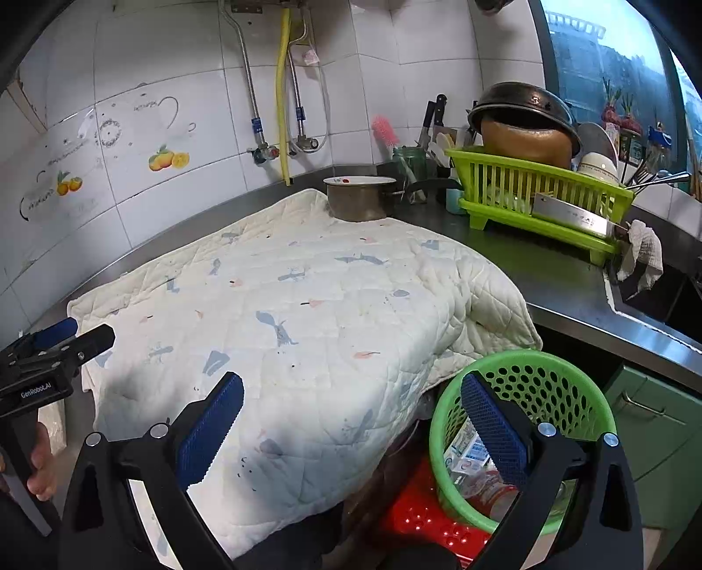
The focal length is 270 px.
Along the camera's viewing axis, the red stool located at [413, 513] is 364mm out.
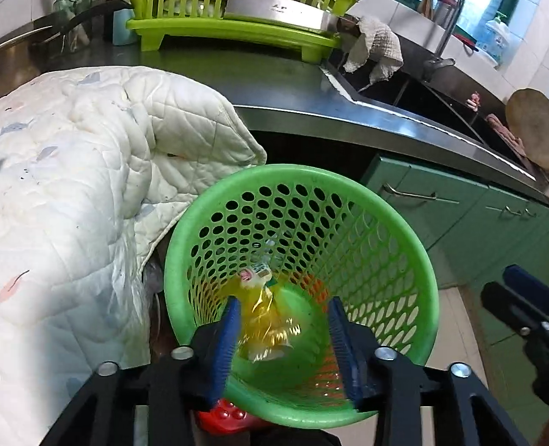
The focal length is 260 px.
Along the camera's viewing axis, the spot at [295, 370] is 372mm out.
